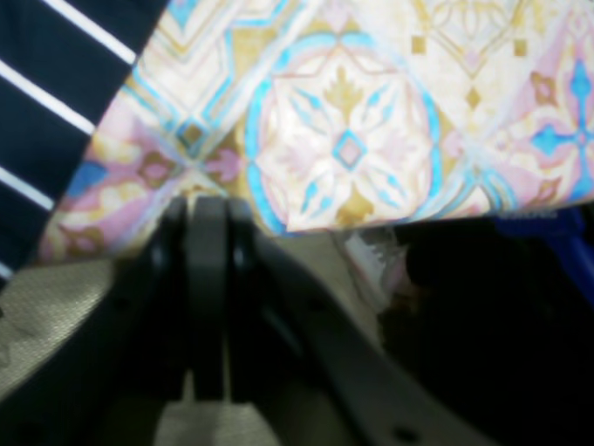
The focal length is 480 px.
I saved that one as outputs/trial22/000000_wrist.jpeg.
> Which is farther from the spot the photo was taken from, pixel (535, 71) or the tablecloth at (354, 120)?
pixel (535, 71)
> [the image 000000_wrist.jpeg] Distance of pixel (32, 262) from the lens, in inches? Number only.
5.5
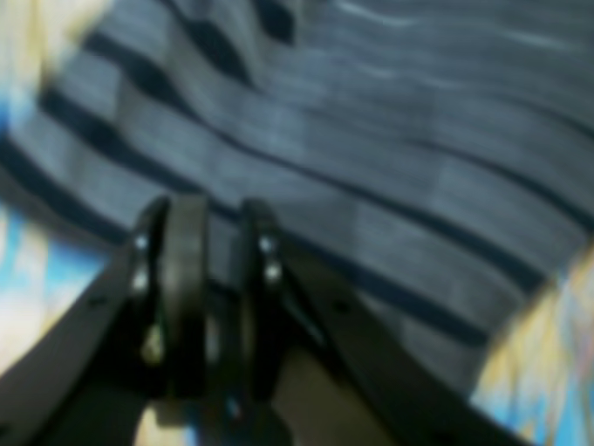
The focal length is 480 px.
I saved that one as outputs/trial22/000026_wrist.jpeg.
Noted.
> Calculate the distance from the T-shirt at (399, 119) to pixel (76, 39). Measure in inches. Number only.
5.0
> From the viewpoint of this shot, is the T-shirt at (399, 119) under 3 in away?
Nope
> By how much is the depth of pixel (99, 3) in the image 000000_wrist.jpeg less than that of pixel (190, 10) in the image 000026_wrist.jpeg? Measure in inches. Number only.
1.5
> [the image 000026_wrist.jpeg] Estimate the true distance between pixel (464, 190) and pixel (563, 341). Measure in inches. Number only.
3.9
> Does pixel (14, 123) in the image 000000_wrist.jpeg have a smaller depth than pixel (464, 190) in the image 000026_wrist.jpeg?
Yep
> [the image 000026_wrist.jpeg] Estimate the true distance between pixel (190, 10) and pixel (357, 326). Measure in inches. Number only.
5.9
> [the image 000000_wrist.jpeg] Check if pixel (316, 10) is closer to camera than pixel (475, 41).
Yep
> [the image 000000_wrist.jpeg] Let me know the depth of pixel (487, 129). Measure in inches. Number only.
8.8
